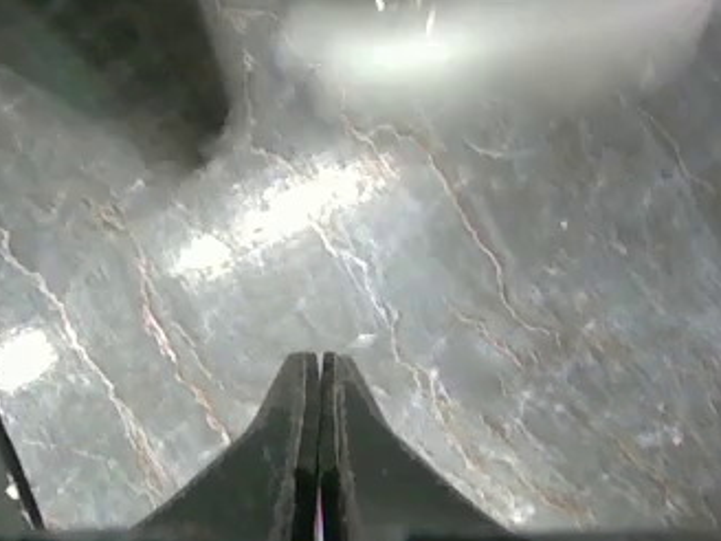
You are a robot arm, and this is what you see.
What's the distance from my viewpoint to the point at [31, 438]? Tell me briefly.
0.263 meters, roughly.
So how far away from us is the point at [695, 498] in this picture? Tell me briefly.
Looks like 0.208 meters.
Is it the point at [647, 168] or the point at [295, 410] that's farther from the camera? Answer in a sentence.
My answer is the point at [647, 168].
Is the gap between the camera and the point at [64, 210] smaller than 0.6 meters? Answer yes or no.
Yes
Can you measure the point at [231, 377] to the point at [31, 438]? Tell me briefly.
Best guess: 0.072 meters.
What's the range from the camera to the point at [231, 377]? Answer in a sentence.
It's about 0.243 meters away.
How far from the camera would you say the point at [7, 394] is? Answer in a sentence.
The camera is 0.266 meters from the point at [7, 394].
